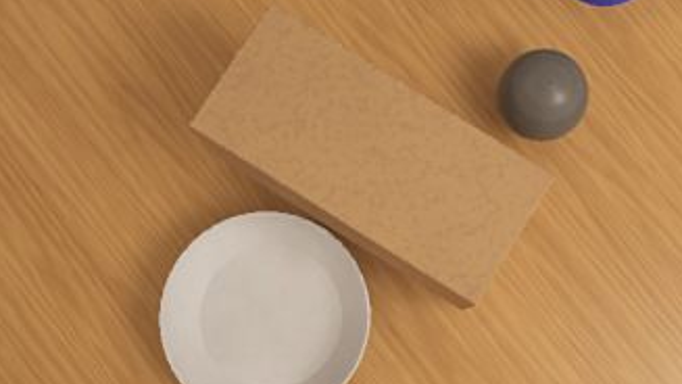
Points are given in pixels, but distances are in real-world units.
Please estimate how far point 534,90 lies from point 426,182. 3.8 inches
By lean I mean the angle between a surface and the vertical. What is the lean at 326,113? 90°
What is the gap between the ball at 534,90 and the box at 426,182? 1.1 inches
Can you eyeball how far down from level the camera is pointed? 80°
